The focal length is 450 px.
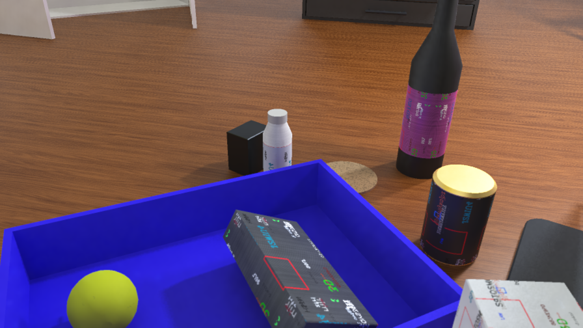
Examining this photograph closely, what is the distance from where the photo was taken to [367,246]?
1.867ft

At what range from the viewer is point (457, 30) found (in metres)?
1.70

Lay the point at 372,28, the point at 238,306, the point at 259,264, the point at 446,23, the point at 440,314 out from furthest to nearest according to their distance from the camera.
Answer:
the point at 372,28
the point at 446,23
the point at 238,306
the point at 259,264
the point at 440,314

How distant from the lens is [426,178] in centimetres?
75.6

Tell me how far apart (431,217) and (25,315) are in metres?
0.47

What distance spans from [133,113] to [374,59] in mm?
726

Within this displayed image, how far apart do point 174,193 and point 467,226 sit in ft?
1.18

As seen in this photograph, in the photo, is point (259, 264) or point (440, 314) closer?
point (440, 314)

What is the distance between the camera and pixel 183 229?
23.54 inches

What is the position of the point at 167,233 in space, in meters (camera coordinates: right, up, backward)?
(-0.161, -0.090, -0.590)

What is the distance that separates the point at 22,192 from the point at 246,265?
0.43 meters

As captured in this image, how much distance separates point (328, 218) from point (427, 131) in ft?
0.70

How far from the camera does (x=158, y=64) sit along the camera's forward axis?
127.2 centimetres

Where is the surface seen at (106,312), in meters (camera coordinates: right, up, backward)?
(-0.177, -0.142, -0.434)

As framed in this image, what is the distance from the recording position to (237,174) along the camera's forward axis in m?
0.76

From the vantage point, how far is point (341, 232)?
62.4 cm

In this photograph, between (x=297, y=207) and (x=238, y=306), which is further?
(x=297, y=207)

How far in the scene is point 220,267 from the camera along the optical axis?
1.838 ft

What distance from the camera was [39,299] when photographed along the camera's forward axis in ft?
1.67

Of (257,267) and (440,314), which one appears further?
(257,267)

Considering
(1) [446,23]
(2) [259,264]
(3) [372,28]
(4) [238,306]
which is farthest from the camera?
(3) [372,28]

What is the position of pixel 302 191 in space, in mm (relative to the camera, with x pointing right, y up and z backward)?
(17, -40, -659)

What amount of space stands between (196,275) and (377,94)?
2.315 ft
